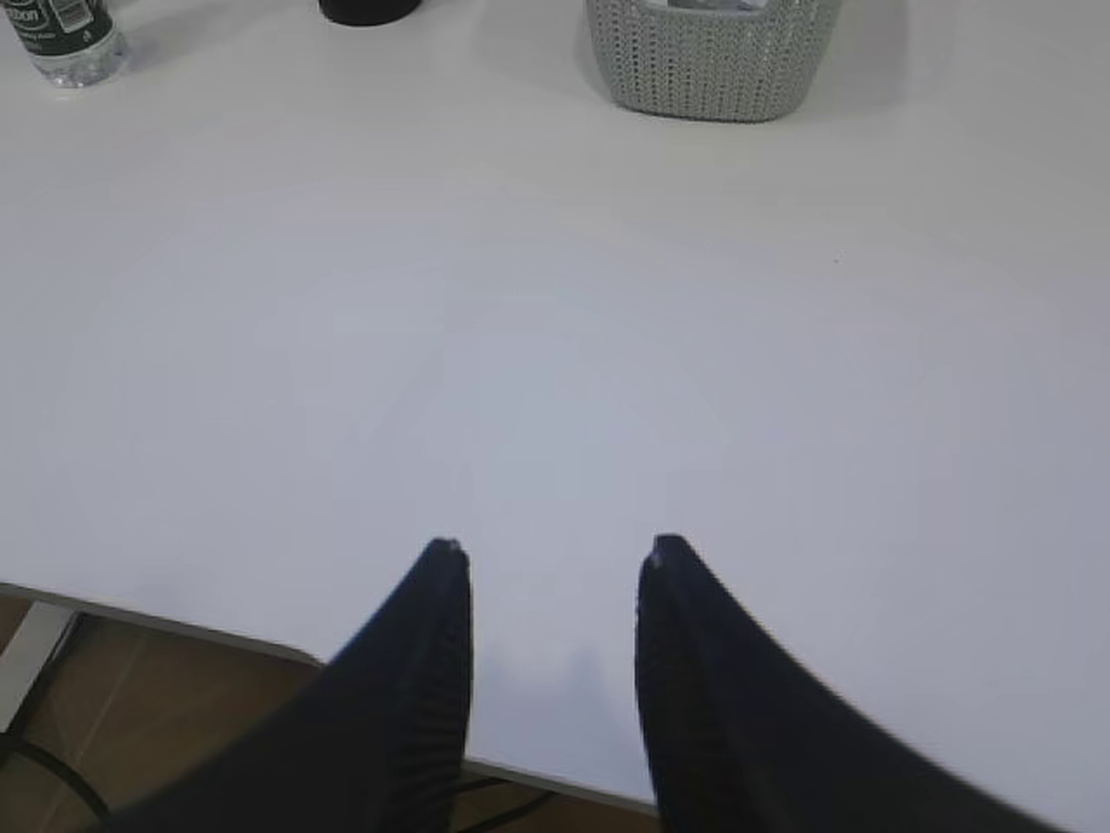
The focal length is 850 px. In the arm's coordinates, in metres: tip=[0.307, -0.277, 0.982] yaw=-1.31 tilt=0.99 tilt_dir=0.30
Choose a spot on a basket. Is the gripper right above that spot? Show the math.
Basket: pixel (741, 65)
Spot straight below the gripper: (580, 778)
Error right in the image ~ 0.103 m
Error up in the image ~ 0.363 m
Image right, in the arm's axes = (cos(yaw), sin(yaw)) = (cos(-1.31), sin(-1.31)) = (0.258, -0.966)
Image up, in the arm's axes = (-sin(yaw), cos(yaw)) = (0.966, 0.258)
Move = error right * image right + error up * image up = 0.103 * (0.258, -0.966) + 0.363 * (0.966, 0.258) = (0.377, -0.006) m
Goal = tip + move = (0.307, -0.277) + (0.377, -0.006) = (0.684, -0.283) m
Distance to move = sqrt(0.377**2 + (-0.006)**2) = 0.377 m
Lined up (within 0.02 m)? 0.377 >= 0.02, so no
